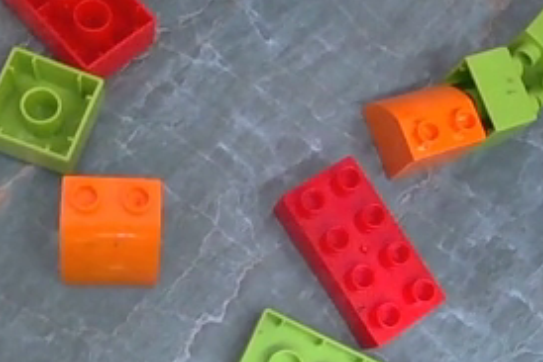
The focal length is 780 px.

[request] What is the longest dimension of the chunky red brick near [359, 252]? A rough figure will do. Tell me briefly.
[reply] 6 centimeters end to end.
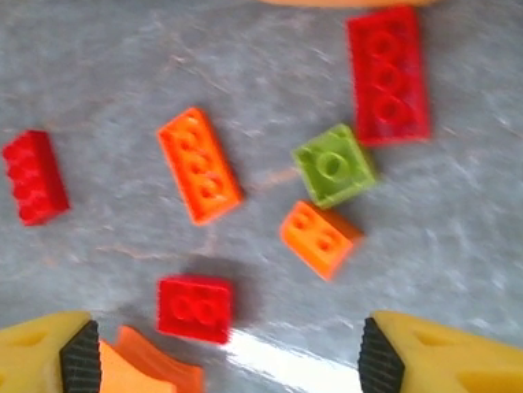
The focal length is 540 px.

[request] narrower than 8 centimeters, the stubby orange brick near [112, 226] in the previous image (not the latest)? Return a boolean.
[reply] True
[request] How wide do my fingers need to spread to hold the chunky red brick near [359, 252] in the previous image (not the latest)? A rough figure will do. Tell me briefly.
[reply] Somewhere near 3 centimeters.
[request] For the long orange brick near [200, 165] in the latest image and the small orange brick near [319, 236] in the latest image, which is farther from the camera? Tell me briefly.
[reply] The long orange brick, I'd say.
